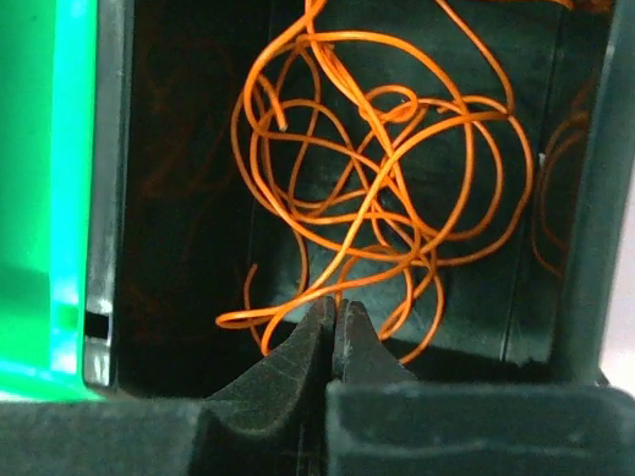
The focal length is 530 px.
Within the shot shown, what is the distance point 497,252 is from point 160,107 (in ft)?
0.38

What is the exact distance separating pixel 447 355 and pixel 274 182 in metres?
0.09

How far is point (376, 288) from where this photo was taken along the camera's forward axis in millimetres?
193

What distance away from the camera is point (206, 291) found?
177mm

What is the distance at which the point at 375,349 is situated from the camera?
102mm

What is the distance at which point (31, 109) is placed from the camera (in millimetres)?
226

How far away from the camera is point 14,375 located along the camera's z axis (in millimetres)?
190

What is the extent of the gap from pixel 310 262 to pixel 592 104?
12.0cm

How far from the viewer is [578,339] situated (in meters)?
0.10

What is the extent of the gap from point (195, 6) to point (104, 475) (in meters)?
0.14

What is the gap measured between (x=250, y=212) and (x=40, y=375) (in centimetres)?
9.0

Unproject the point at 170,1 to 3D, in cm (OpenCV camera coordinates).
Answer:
(-3.6, -5.9, 13.5)

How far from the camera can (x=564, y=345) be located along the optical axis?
106 millimetres

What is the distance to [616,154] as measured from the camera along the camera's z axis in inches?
3.86

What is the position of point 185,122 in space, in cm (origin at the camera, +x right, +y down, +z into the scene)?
(-3.6, -3.2, 15.1)

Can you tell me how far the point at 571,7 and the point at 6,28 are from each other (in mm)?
214

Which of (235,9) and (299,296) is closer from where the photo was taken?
(235,9)

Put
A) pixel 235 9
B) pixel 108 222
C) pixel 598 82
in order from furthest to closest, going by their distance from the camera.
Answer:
pixel 235 9
pixel 108 222
pixel 598 82

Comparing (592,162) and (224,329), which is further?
(224,329)

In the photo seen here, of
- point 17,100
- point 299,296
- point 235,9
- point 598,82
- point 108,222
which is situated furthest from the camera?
point 17,100

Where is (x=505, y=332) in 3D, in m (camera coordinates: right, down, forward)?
(0.067, 0.033, 0.182)

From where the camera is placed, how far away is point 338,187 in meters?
0.19

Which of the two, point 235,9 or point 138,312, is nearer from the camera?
point 138,312
